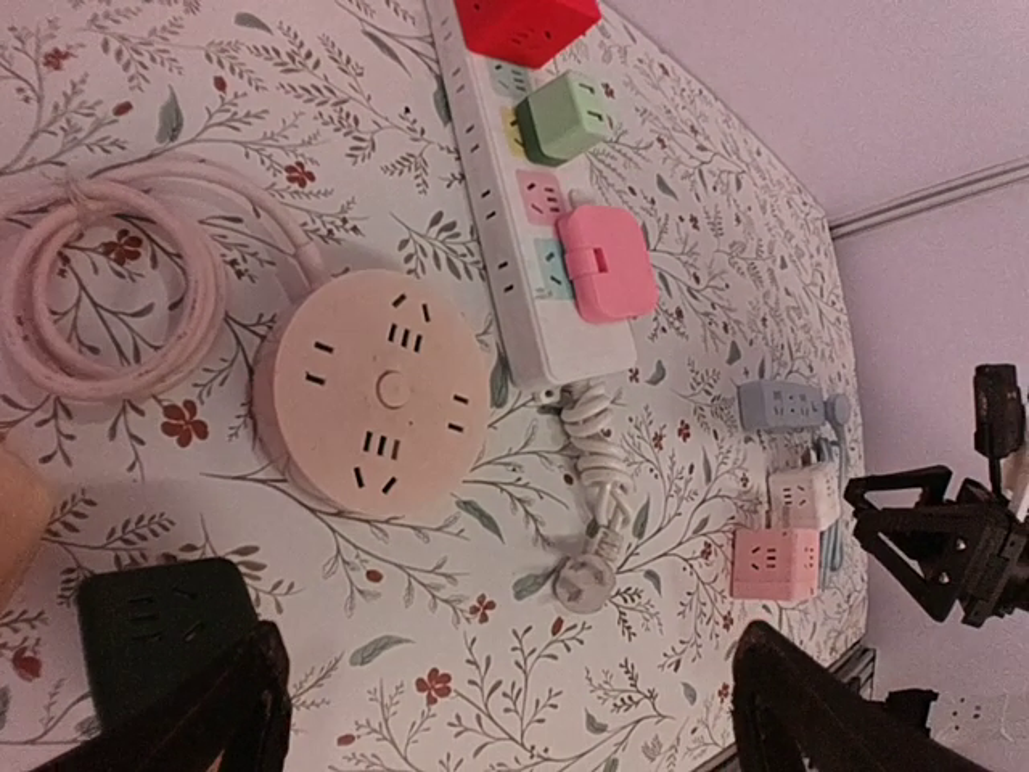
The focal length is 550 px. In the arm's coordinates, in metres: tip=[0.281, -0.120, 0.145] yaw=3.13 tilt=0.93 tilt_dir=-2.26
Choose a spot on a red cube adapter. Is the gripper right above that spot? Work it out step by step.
Red cube adapter: pixel (526, 32)
Spot straight below the gripper: (283, 573)
Offset right in the picture ≈ 0.079 m
Offset up in the picture ≈ 0.285 m
Picture right, in the arm's axes = (cos(yaw), sin(yaw)) = (cos(3.13), sin(3.13)) = (-1.000, 0.012)
Picture up, in the arm's axes = (-sin(yaw), cos(yaw)) = (-0.012, -1.000)
Move = offset right · picture right + offset up · picture up = 0.079 · (-1.000, 0.012) + 0.285 · (-0.012, -1.000) = (-0.082, -0.284) m
Goal = tip + move = (0.281, -0.120) + (-0.082, -0.284) = (0.199, -0.404) m
Length of the move = √((-0.082)² + (-0.284)²) = 0.296 m
Lined up (within 0.02 m)? 0.296 ≥ 0.02, so no
